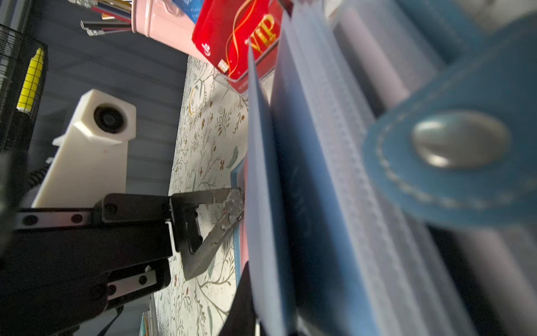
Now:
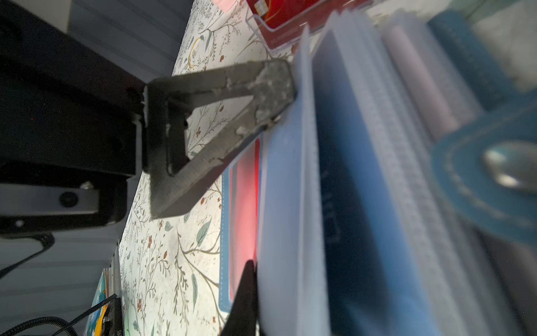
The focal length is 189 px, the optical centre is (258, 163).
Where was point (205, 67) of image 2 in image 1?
[200, 113]
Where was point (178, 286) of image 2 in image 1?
[198, 320]
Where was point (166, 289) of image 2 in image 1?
[190, 324]
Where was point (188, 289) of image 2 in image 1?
[206, 321]
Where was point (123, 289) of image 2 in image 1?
[159, 331]
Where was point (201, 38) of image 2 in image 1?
[196, 87]
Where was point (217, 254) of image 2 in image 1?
[223, 283]
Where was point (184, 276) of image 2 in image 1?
[202, 309]
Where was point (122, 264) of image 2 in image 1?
[157, 306]
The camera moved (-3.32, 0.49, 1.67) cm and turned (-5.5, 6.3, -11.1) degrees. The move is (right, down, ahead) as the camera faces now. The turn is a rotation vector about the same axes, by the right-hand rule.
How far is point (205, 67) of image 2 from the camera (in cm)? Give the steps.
In image 1: (200, 113)
Lens distortion: small, but non-square pixels can throw off triangulation
Depth by eye ≈ 29.7 cm
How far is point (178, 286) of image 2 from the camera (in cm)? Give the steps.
In image 1: (198, 320)
Lens distortion: small, but non-square pixels can throw off triangulation
Depth by eye ≈ 18.9 cm
